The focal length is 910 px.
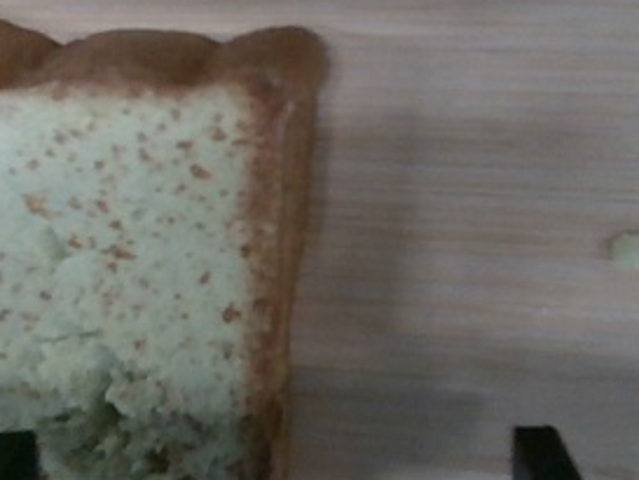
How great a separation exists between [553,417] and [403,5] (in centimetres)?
7.7

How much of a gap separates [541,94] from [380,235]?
3.5cm

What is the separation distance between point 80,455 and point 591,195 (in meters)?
0.096

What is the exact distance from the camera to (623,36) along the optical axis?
0.410 feet

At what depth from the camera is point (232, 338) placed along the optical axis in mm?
143

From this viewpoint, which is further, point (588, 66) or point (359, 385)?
point (359, 385)

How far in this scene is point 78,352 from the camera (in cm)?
15.0

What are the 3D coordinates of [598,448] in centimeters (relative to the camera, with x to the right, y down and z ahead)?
(4.8, 3.6, 16.2)

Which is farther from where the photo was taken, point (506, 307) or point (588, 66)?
point (506, 307)

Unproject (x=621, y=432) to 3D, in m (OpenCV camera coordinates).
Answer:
(0.052, 0.032, 0.159)

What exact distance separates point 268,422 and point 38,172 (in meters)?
0.055

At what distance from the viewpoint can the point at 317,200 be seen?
0.485ft

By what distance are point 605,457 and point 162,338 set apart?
0.079m

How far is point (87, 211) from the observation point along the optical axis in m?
0.136

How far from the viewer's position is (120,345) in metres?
0.148

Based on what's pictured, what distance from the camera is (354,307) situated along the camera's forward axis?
0.157m

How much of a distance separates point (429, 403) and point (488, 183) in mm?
44

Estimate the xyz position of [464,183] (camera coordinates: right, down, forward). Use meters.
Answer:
(0.023, -0.009, 0.141)

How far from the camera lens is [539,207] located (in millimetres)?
141

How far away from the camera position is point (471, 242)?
146 mm

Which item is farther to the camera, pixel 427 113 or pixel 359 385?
pixel 359 385
